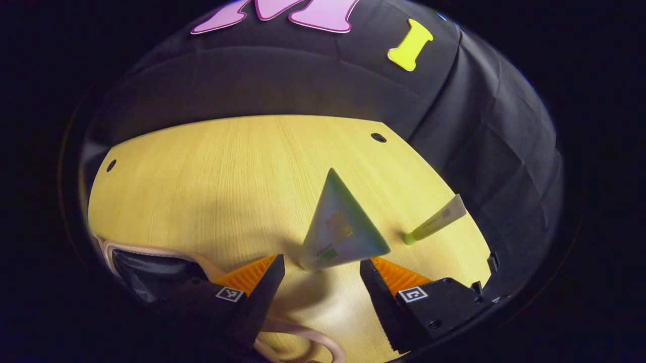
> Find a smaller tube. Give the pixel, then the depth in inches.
[437, 220], 7.3 inches
